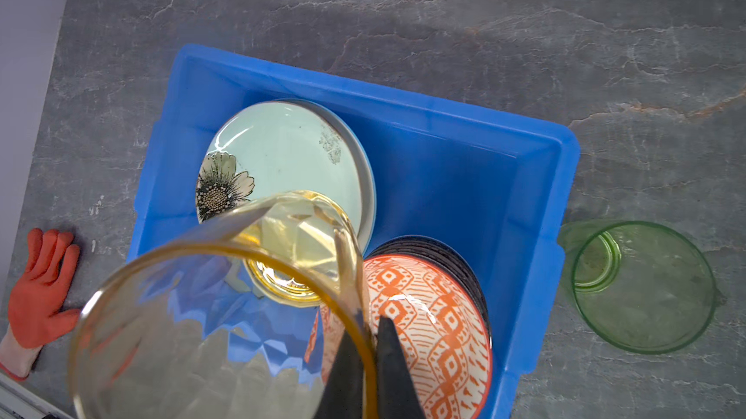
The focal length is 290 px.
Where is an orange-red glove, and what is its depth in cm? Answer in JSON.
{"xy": [37, 326], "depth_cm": 43.6}
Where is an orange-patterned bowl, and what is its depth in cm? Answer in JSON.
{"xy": [424, 290], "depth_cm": 19.7}
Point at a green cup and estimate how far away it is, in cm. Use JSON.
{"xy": [639, 284], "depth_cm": 26.4}
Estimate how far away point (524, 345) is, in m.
0.208
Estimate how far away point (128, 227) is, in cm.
42.3
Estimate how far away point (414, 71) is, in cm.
33.4
